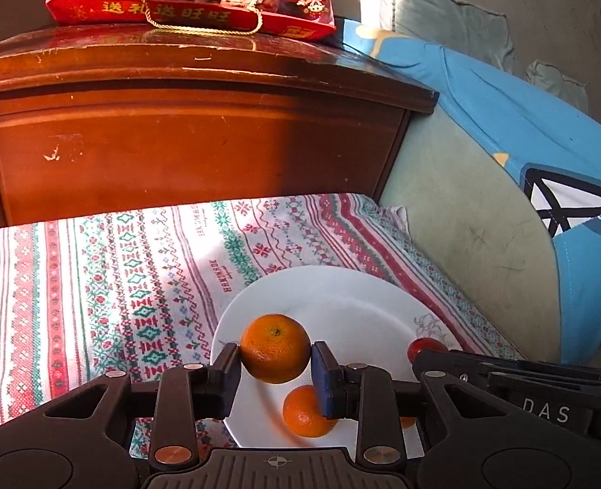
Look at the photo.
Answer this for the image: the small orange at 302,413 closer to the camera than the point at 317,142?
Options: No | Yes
Yes

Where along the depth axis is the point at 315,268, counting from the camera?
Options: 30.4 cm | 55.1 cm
30.4 cm

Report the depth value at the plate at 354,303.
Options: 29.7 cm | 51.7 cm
29.7 cm

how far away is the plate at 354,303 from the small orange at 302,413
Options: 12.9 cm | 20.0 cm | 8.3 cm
12.9 cm

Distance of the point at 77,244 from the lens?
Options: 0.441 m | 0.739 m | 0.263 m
0.263 m

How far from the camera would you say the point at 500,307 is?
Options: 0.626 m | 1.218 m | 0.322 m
0.322 m

